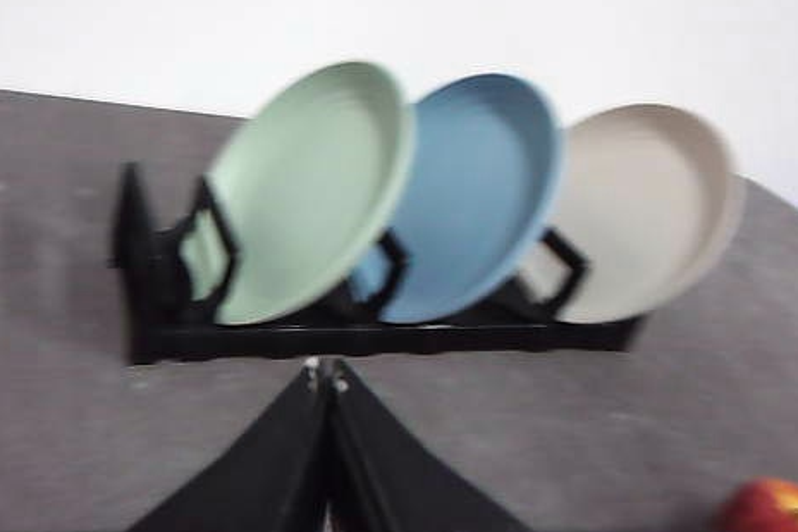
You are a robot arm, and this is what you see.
Q: From the camera's perspective on the wrist, up or down to point at the apple at (781, 512)?
A: down
Q: Along the direction of approach, how far does the apple at (781, 512) lie ahead of the tips? (in centimetres)
A: 22.2 cm
Q: how much left or right till im lined up with the green plate at (306, 179)
(in centimetres)
A: left by 1.3 cm
Q: left/right distance from the fingertips to the apple at (781, 512)
(in centimetres)
A: right by 24.1 cm
Q: What's the remaining forward stroke to the light blue plate at (472, 210)? (in centimetres)
A: 41.3 cm
